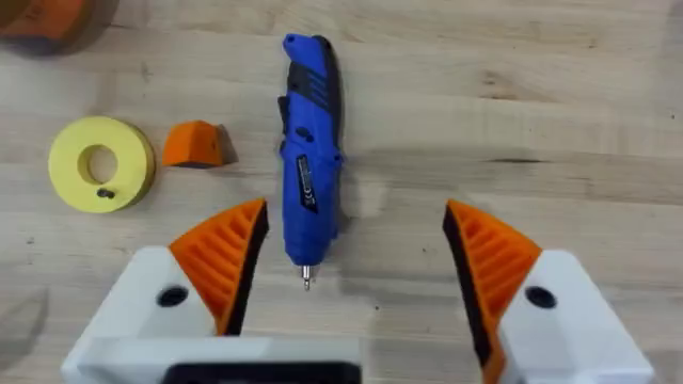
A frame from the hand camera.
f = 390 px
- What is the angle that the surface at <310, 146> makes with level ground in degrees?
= 7
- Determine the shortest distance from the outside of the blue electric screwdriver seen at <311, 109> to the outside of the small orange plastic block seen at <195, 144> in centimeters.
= 5.4
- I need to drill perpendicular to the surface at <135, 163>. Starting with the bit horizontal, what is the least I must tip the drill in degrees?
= 89
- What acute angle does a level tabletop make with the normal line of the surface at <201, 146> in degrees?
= 3
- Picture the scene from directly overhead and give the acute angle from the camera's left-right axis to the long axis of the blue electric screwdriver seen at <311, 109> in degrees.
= 90
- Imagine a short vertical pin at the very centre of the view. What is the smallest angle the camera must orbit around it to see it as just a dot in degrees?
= 2
